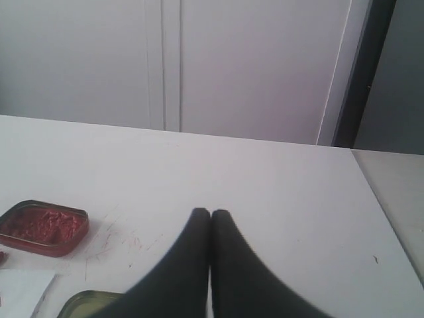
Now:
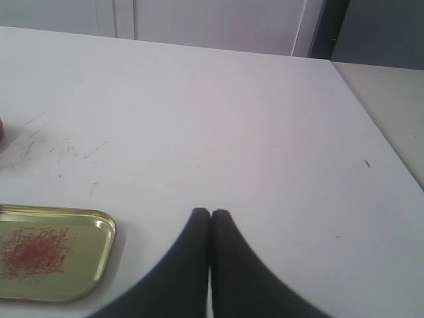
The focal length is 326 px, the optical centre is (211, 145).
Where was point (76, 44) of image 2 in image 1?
[137, 139]
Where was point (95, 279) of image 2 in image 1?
out of view
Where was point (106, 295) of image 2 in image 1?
out of view
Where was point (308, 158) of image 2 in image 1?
[324, 252]
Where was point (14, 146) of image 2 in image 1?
[96, 238]
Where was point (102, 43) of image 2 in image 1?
[157, 137]
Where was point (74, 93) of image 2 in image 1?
[137, 188]
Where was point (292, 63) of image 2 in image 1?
[315, 153]
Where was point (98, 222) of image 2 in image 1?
hidden
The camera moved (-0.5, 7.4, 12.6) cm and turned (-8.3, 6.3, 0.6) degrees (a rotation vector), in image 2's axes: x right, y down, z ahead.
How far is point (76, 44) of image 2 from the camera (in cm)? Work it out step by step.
Match in image 1: (137, 139)
Lens distortion: small
Without the rotation = (137, 139) rotated by (8.3, -6.3, -0.6) degrees = (97, 91)
Shift in y = 91 - 44 = 47 px
Pixels from centre = 91 - 145 = -54 px
Depth = (focal length * move down - pixels from centre * move ahead) / shift = (326 * 7.4 - (-54) * 12.6) / 47 = (2412.4 - (-680.4)) / 47 = 3092.8 / 47 = 65.8 cm
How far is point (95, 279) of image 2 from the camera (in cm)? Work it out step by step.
Match in image 1: out of view, so can't triangulate
Depth by eye ≈ 26.1 cm
